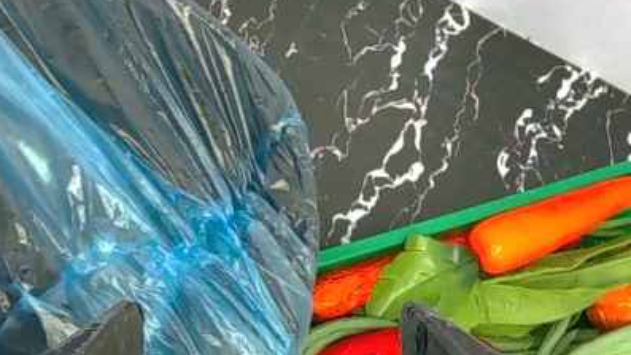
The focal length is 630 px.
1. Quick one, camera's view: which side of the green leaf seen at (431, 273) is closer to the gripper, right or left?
left
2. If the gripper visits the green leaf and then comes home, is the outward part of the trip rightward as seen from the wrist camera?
yes
